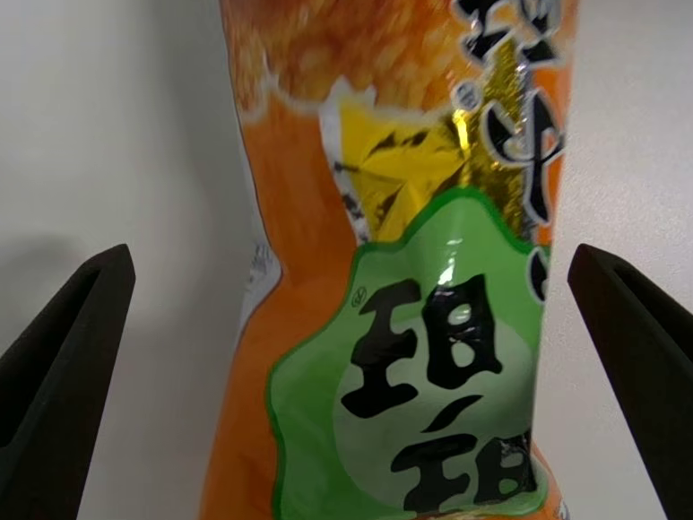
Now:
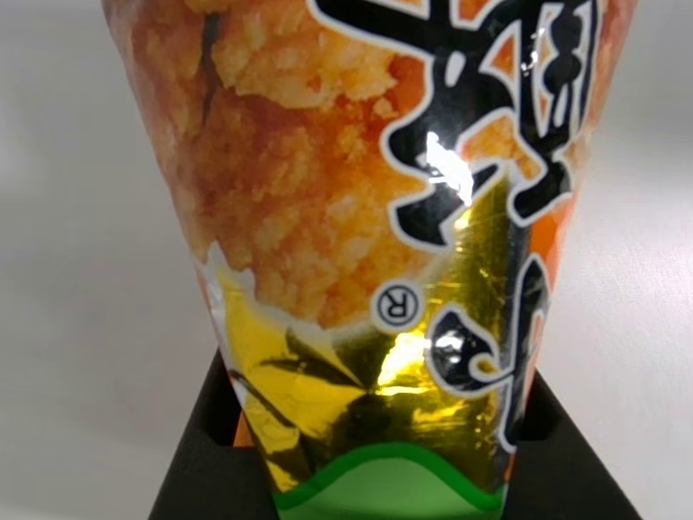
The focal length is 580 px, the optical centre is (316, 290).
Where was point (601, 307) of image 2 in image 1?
[610, 179]
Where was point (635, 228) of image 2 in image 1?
[653, 80]
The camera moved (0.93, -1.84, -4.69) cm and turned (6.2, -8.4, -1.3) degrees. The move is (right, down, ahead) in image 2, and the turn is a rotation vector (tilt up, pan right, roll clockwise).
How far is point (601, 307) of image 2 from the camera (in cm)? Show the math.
In image 1: (610, 179)
Lens distortion: small
With the camera's turn undone = (610, 179) rotated by (-6.2, 8.4, 1.3) degrees = (723, 244)
Parallax in x = 723 - 601 = 122 px
Pixels from centre = 723 - 316 = 407 px
Depth = (focal length * move right - pixels from centre * move ahead) / parallax = (580 * 0.93 - 407 * (-4.69)) / 122 = (539.4 - (-1908.83)) / 122 = 2448.23 / 122 = 20.1 cm
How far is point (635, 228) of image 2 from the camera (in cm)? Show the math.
In image 1: (653, 80)
Lens distortion: small
With the camera's turn undone = (653, 80) rotated by (-6.2, 8.4, 1.3) degrees = (768, 140)
Parallax in x = 768 - 635 = 133 px
Pixels from centre = 768 - 316 = 452 px
Depth = (focal length * move right - pixels from centre * move ahead) / parallax = (580 * 0.93 - 452 * (-4.69)) / 133 = (539.4 - (-2119.88)) / 133 = 2659.28 / 133 = 20.0 cm
